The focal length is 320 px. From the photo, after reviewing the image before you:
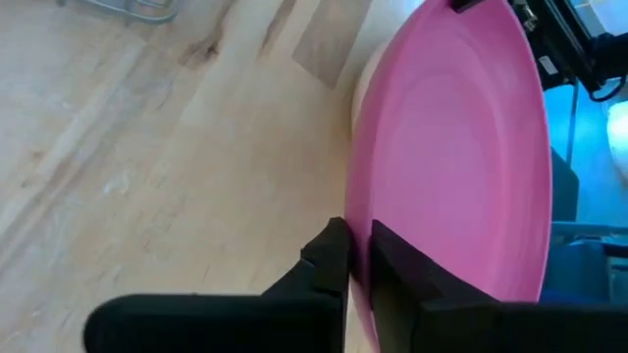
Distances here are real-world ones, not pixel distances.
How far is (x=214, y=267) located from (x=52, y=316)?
0.08 meters

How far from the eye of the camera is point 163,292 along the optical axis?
0.600 ft

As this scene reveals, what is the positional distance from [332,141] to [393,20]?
6.25 inches

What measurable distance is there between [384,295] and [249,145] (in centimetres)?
16.2

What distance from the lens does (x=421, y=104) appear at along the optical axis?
0.465ft

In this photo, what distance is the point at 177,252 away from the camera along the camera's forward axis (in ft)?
0.60

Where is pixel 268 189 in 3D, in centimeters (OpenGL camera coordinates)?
(-3.3, -0.7, -21.9)

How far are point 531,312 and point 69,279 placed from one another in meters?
0.19

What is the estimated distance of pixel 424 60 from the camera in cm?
14.0

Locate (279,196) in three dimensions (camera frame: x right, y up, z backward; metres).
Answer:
(-0.026, -0.012, -0.223)

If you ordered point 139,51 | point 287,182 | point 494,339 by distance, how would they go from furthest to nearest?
point 287,182, point 139,51, point 494,339

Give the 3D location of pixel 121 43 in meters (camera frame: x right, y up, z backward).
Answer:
(-0.113, 0.078, -0.181)

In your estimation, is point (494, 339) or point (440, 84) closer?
point (494, 339)

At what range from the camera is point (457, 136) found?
16.2 centimetres

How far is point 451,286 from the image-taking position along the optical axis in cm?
6.1

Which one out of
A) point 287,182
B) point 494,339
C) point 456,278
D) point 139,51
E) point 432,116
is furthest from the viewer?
point 287,182

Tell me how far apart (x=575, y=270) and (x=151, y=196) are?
3.373 ft

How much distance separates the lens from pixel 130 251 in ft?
0.56

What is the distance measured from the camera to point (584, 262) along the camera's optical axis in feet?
2.80

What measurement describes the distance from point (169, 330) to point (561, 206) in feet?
7.36

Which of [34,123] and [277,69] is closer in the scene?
[34,123]

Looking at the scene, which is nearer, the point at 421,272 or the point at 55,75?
the point at 421,272

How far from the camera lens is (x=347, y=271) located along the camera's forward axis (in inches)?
2.85
